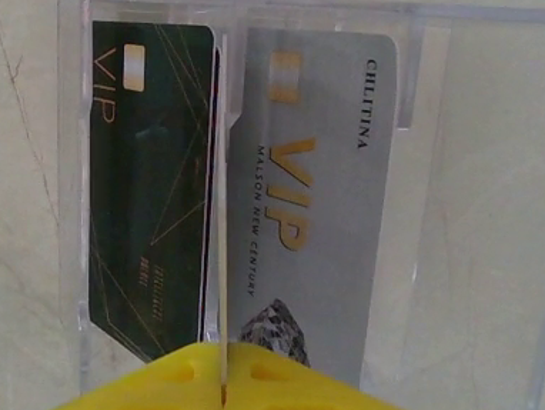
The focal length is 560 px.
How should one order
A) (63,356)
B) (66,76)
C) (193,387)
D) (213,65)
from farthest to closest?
1. (63,356)
2. (66,76)
3. (213,65)
4. (193,387)

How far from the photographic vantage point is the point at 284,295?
0.121 m

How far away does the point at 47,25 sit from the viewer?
15.2 cm

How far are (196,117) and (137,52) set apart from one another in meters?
0.023

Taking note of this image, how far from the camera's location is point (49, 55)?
15.5 centimetres

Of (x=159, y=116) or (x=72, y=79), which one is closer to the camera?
(x=159, y=116)

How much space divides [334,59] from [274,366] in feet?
0.180

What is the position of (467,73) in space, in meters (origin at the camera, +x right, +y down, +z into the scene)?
(0.056, -0.038, 0.166)

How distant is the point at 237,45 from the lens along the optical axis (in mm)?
111

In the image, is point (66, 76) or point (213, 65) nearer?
point (213, 65)

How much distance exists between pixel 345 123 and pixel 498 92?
8.4 centimetres

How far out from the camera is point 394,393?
0.197 m

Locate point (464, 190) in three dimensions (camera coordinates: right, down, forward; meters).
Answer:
(0.058, -0.005, 0.177)

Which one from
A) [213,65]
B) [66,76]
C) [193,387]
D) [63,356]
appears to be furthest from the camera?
[63,356]

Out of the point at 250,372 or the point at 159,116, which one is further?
the point at 159,116

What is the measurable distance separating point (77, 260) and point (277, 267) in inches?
3.25

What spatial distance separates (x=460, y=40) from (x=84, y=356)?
15.3 cm

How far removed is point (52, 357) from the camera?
184 millimetres

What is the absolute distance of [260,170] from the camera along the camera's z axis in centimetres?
11.7

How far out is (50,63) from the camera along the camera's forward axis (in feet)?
0.510

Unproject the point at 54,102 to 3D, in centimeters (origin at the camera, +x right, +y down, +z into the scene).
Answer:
(-6.4, -3.0, 15.9)

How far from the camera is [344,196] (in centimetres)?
10.9

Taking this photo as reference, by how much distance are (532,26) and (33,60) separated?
144 millimetres
